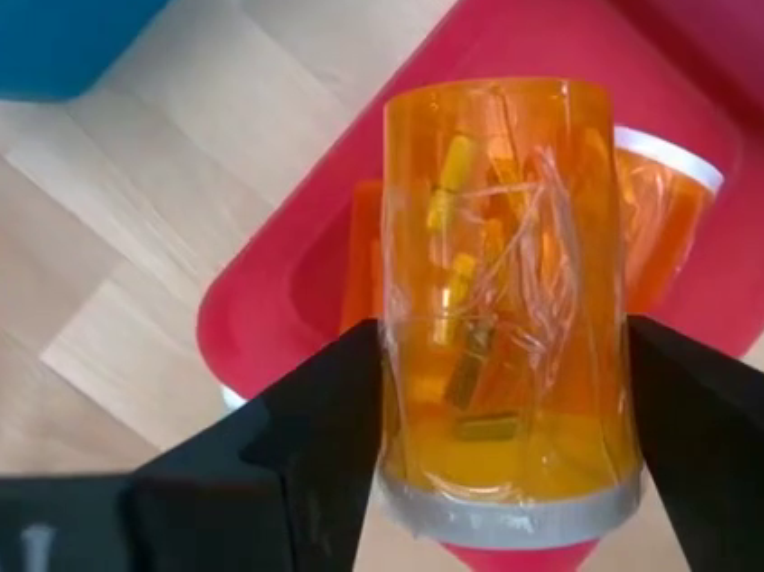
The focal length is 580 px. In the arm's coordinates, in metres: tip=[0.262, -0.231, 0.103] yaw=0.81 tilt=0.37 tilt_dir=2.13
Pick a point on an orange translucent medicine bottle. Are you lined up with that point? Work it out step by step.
Orange translucent medicine bottle: pixel (510, 466)
Spot straight below the gripper: (512, 344)
Error right in the image ≈ -0.005 m
Error up in the image ≈ -0.013 m
Image right, in the arm's axes = (cos(yaw), sin(yaw)) = (cos(0.81), sin(0.81)) = (0.689, 0.724)
Image up, in the arm's axes = (-sin(yaw), cos(yaw)) = (-0.724, 0.689)
Move = error right × image right + error up × image up = -0.005 × (0.689, 0.724) + (-0.013) × (-0.724, 0.689) = (0.006, -0.013) m
Target = tip + move = (0.262, -0.231) + (0.006, -0.013) = (0.268, -0.244) m
Length of the move = √(0.006² + (-0.013)²) = 0.014 m
Lined up (within 0.02 m)? 0.014 < 0.02, so yes
